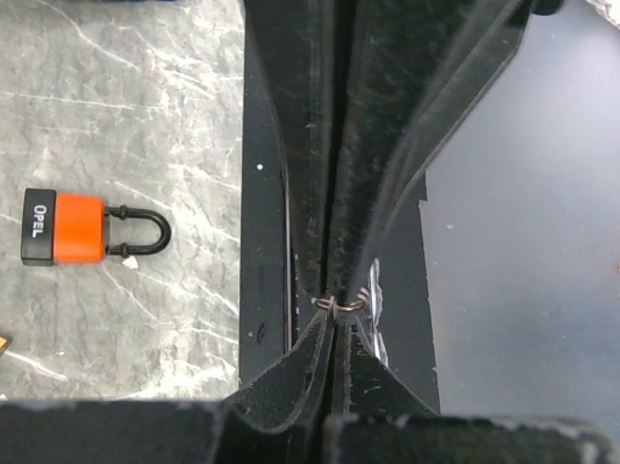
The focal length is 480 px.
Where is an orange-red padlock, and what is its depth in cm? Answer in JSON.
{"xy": [62, 228], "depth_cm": 28.4}
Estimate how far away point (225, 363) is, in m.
0.325
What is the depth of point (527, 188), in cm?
48.6
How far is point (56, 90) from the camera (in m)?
0.325
